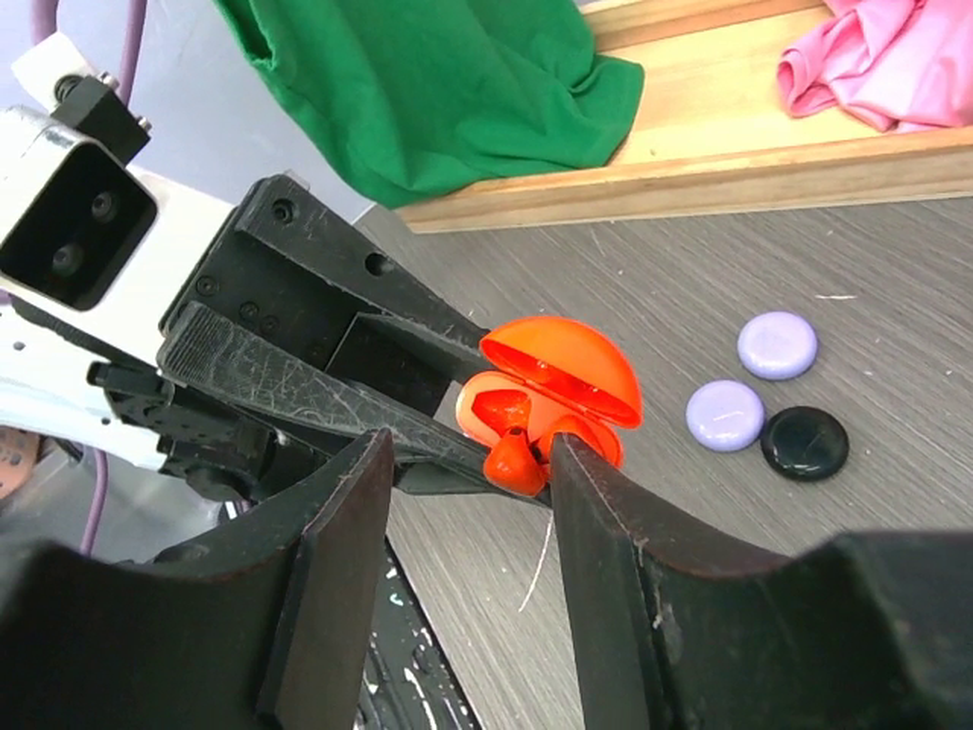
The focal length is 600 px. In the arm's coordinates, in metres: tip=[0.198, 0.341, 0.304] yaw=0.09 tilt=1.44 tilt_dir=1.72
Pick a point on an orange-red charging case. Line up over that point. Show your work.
Orange-red charging case: at (555, 361)
Spot straight below the gripper: (492, 464)
Error right in the image: about 0.023 m
Error up in the image: about 0.019 m
Image right, in the arm's axes = (cos(yaw), sin(yaw)) = (cos(0.09), sin(0.09)) = (0.996, 0.090)
Image up, in the arm's axes = (-sin(yaw), cos(yaw)) = (-0.090, 0.996)
Move = error right * image right + error up * image up = 0.023 * (0.996, 0.090) + 0.019 * (-0.090, 0.996) = (0.021, 0.021) m
Target = tip + move = (0.198, 0.341) + (0.021, 0.021) = (0.219, 0.362) m
Distance to move = sqrt(0.021^2 + 0.021^2) = 0.030 m
Lined up before the move (within 0.02 m)? 0.030 >= 0.02, so no
